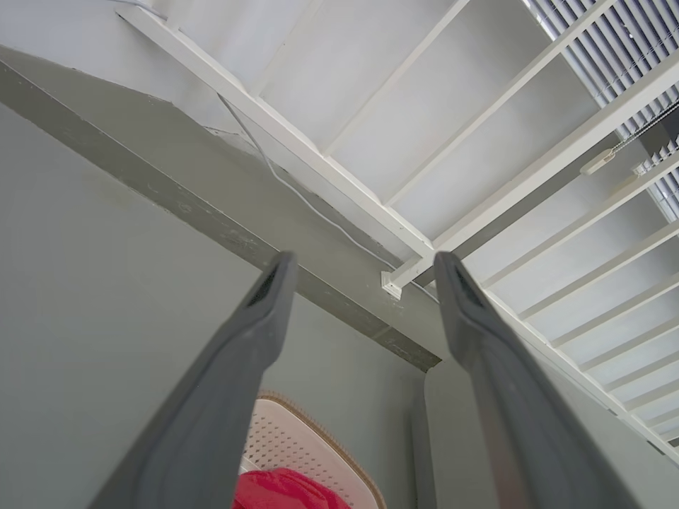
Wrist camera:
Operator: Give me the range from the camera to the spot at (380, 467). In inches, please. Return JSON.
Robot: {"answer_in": 27}
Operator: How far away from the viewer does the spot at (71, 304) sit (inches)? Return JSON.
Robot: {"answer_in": 20}
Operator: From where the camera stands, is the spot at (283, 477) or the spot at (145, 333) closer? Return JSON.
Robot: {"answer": "spot at (283, 477)"}
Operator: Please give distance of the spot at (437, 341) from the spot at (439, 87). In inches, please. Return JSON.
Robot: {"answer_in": 27}
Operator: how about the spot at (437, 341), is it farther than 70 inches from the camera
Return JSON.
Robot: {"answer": false}
